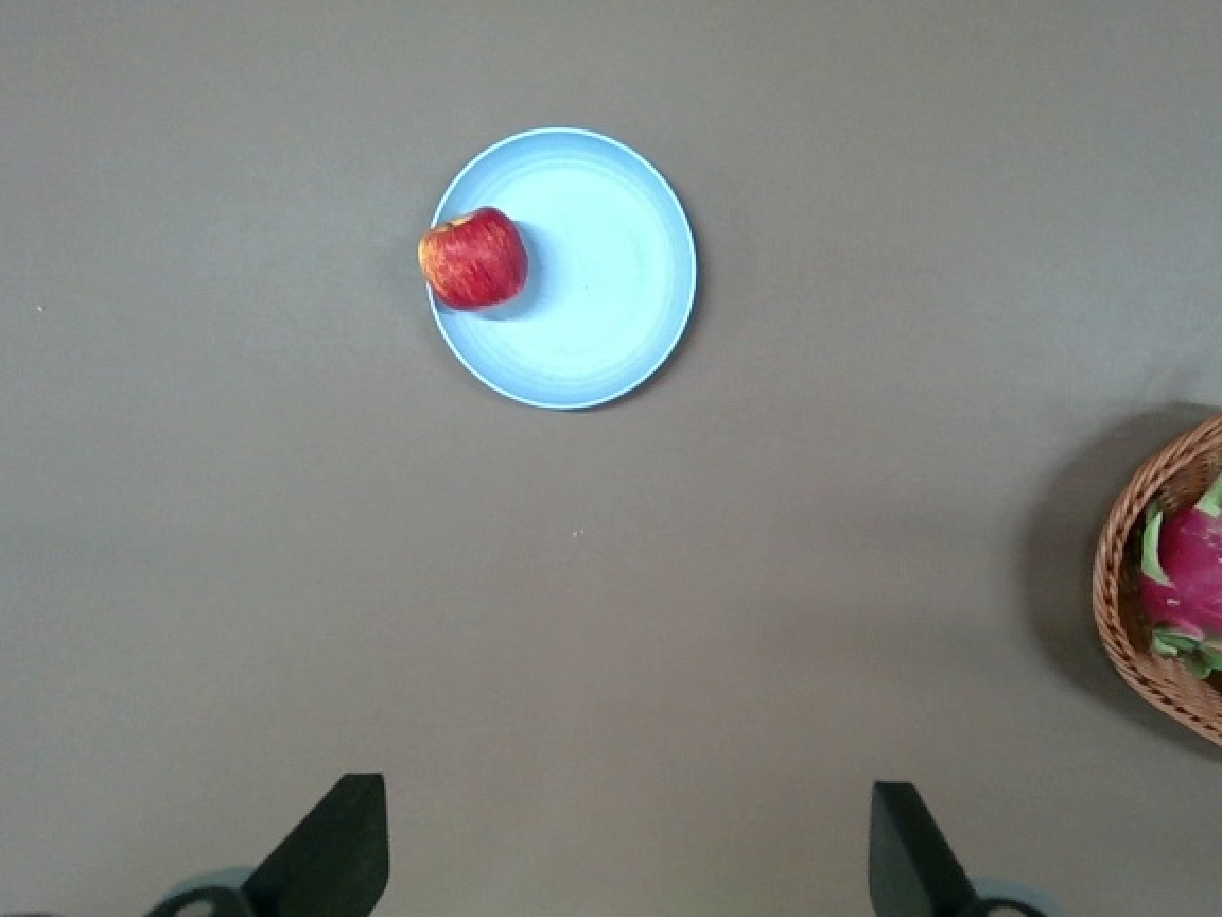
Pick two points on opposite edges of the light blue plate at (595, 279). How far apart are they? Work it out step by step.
True size ≈ 20.0 cm
Edge pixels: (562, 128), (562, 408)
Size in pixels = 408 − 128 = 280 px
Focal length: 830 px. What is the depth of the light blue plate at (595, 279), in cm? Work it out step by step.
Distance = focal length × true size / size in pixels = 830 × 20.0 / 280 = 59.3 cm
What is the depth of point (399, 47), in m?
0.595
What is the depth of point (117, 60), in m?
0.600
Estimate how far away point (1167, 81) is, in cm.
58.9
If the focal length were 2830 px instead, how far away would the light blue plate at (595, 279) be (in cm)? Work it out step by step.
Distance = focal length × true size / size in pixels = 2830 × 20.0 / 280 = 202.1 cm
